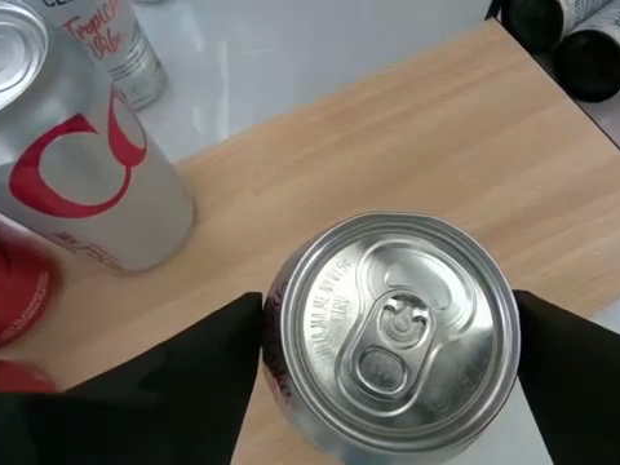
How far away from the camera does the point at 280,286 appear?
0.321 ft

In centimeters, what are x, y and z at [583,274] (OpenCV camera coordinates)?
(14.5, 2.2, 21.2)

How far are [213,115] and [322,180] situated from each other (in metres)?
0.129

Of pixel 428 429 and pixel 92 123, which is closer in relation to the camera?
pixel 428 429

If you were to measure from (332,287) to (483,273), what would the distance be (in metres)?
0.035

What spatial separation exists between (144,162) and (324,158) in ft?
0.344

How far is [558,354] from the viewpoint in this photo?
76 mm

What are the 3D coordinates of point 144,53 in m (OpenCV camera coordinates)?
(-0.115, -0.124, 0.298)

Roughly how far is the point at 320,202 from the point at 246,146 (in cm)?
5.9

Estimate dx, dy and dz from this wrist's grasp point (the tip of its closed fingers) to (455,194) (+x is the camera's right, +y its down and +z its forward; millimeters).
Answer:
(66, -42, 125)

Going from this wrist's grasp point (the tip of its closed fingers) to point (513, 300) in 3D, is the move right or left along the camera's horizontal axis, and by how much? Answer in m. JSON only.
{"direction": "right", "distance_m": 0.029}

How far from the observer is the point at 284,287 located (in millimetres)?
95

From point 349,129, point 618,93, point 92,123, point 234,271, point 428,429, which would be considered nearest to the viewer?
point 428,429

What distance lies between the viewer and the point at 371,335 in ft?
0.298

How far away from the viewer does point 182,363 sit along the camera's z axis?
0.069 m

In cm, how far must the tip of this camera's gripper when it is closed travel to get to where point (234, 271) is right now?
13.0

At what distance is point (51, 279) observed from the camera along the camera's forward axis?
0.738 ft

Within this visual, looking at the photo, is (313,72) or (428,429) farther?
(313,72)

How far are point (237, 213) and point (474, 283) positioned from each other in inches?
6.51

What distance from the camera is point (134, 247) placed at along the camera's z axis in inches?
8.03

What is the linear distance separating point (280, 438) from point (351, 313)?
12.9 centimetres

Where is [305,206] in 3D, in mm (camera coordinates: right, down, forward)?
(-2, -15, 237)

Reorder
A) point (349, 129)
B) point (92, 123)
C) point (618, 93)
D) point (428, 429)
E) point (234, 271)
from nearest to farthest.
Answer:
point (428, 429) < point (92, 123) < point (234, 271) < point (349, 129) < point (618, 93)

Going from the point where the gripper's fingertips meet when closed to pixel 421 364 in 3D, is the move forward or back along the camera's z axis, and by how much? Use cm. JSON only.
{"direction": "back", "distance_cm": 2.0}

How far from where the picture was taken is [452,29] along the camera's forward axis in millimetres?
344

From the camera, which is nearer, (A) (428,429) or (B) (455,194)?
(A) (428,429)

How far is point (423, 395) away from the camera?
0.087 metres
